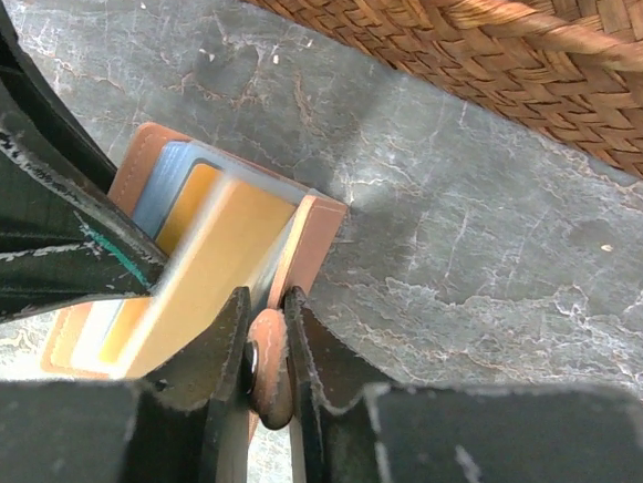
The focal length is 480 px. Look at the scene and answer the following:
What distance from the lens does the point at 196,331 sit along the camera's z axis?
0.159 metres

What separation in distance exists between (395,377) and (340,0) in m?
0.139

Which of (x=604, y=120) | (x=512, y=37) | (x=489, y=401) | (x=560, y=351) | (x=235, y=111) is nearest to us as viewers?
(x=489, y=401)

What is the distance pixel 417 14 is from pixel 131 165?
97mm

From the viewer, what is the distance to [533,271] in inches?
7.18

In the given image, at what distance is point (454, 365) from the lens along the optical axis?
0.189 meters

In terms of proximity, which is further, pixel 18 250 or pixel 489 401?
pixel 18 250

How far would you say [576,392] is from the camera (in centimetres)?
3.6

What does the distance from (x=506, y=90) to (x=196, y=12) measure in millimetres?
143

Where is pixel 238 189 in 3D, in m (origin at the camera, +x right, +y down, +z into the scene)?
(-0.027, -0.016, 0.150)

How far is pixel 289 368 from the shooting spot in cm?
10.0

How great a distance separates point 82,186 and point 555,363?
0.557 ft

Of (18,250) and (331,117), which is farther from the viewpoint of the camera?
(331,117)

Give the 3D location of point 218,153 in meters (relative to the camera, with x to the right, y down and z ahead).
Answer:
(-0.035, -0.030, 0.160)

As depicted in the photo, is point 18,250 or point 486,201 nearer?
point 18,250

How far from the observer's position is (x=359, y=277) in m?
0.198

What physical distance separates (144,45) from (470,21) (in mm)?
163

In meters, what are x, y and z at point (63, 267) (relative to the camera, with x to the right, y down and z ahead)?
(-0.077, 0.008, 0.136)

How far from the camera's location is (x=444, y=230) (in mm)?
190

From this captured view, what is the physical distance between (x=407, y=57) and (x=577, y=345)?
0.118m

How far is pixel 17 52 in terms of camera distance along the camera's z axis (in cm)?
12.2

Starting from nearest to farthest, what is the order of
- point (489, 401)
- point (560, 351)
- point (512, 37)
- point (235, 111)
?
1. point (489, 401)
2. point (512, 37)
3. point (560, 351)
4. point (235, 111)

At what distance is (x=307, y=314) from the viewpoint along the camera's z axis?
117 mm
